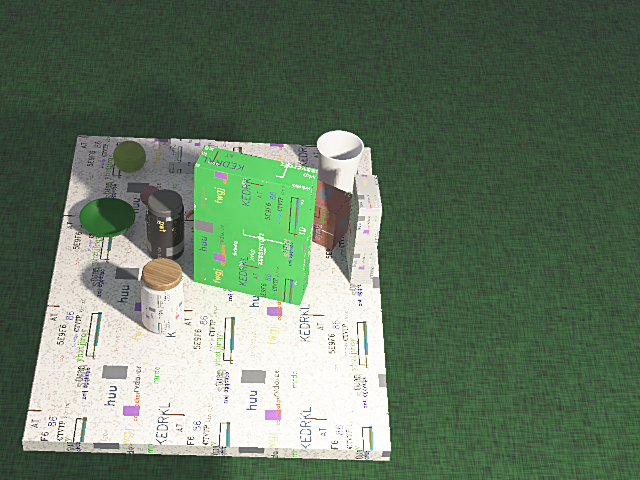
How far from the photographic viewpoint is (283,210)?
2213 mm

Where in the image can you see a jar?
(162,295)

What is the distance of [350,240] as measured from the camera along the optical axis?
2.40m

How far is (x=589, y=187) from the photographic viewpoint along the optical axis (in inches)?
155.85

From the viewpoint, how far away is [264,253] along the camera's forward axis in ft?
7.52

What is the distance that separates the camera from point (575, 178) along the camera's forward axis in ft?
13.07

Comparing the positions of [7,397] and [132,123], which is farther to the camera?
[132,123]

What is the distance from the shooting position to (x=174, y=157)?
2.58 m

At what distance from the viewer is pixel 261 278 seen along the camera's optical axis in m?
2.34

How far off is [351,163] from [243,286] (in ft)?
1.12

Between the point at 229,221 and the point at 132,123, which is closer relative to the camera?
the point at 229,221

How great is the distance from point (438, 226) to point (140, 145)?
140.7 cm

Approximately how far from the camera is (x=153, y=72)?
422.0 centimetres

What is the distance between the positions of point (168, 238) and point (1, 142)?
1718 mm

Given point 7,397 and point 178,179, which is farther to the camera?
point 7,397

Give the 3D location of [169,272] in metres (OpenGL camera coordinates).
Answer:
(-0.255, -0.055, -2.229)

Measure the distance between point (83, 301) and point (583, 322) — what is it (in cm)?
166.7

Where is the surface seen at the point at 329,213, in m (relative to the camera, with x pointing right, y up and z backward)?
(0.017, 0.049, -2.413)
